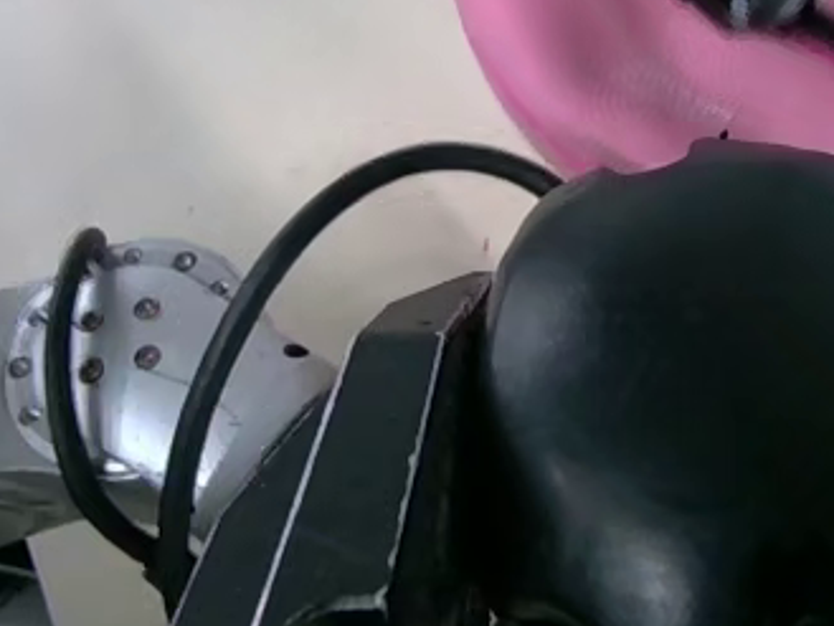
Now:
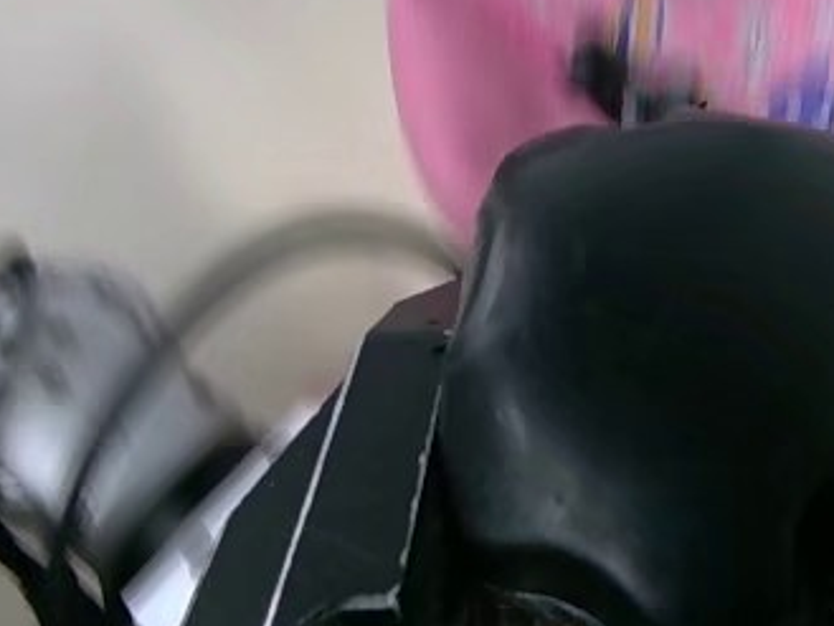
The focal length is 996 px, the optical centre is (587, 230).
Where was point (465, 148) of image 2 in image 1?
[544, 69]
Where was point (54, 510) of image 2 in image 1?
[166, 489]
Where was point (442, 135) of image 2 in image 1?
[517, 58]
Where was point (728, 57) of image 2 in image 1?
out of view
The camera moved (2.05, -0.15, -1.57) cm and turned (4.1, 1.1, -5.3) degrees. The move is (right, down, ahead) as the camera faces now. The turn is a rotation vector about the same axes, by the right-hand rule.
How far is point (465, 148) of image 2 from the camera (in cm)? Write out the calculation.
Match in image 1: (544, 69)
Lens distortion: small
Corrected for the turn = (544, 69) rotated by (-4.1, -1.1, 5.3) degrees = (537, 137)
Shift in x = 537 − 465 = 72 px
Pixels from centre = 537 − 587 = -50 px
Depth = (focal length × move right − pixels from centre × move ahead) / shift = (996 × 2.05 − (-50) × (-1.57)) / 72 = (2041.8 − 78.5) / 72 = 1963.3 / 72 = 27.3 cm
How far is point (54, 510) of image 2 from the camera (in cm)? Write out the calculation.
Match in image 1: (166, 489)
Lens distortion: too large to triangulate
Depth ≈ 20.6 cm
